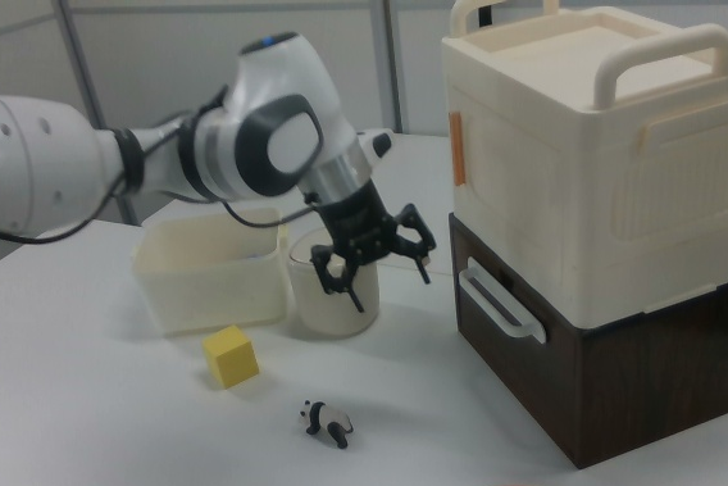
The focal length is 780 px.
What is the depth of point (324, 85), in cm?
81.6
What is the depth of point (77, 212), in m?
0.624
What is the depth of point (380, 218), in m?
0.906
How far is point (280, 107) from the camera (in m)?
0.768
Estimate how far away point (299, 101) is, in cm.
78.4
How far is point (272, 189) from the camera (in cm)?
77.8
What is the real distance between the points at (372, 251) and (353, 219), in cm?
6.8
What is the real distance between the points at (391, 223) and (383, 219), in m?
0.011
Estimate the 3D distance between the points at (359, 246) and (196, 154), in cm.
23.4
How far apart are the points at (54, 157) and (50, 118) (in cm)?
3.2
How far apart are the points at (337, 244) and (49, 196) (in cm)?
39.9
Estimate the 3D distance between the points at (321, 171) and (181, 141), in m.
0.150
